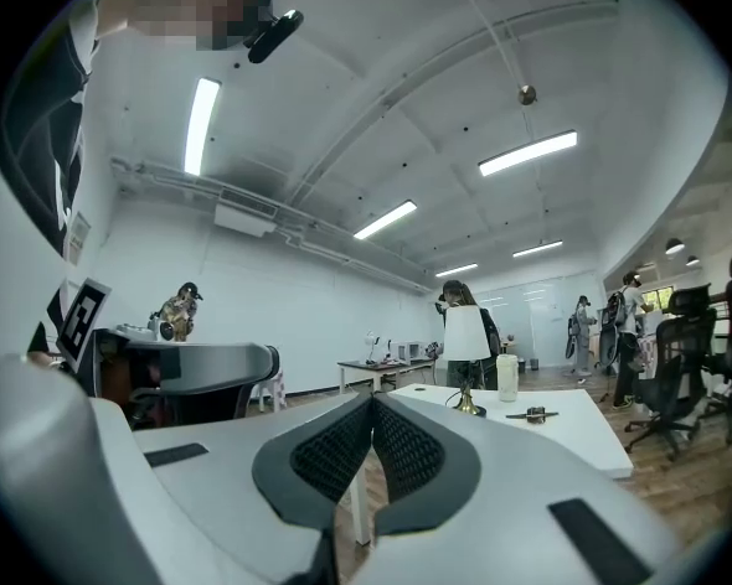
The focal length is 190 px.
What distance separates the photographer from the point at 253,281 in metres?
3.023

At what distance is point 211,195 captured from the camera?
235.8 cm

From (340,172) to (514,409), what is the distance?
3344 mm

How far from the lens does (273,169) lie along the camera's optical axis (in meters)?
2.312

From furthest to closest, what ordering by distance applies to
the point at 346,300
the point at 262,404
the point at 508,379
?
1. the point at 346,300
2. the point at 262,404
3. the point at 508,379

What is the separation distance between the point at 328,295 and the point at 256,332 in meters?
1.616

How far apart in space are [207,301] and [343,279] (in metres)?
2.713

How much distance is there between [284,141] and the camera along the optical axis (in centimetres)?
196.5

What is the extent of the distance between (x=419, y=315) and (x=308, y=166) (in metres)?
5.225

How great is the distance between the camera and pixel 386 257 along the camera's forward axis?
522.5 centimetres

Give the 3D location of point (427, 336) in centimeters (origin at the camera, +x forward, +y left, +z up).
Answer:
(618.5, -212.1, -153.0)

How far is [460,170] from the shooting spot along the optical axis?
101.15 inches

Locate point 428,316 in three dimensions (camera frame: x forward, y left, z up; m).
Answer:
(6.222, -2.160, -0.837)

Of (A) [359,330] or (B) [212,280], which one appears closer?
(B) [212,280]

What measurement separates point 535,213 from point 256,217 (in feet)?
18.736

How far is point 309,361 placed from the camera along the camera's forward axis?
134.49 inches

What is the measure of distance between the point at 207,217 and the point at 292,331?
2.538 m

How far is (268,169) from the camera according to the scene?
237.4 cm

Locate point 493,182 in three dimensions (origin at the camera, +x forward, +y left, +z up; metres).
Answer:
(2.707, -2.285, 2.016)

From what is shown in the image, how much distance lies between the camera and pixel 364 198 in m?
3.322

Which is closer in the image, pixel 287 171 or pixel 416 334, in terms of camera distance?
pixel 287 171

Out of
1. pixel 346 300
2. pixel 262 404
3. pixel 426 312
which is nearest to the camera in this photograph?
pixel 262 404

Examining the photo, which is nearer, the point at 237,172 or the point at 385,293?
the point at 237,172
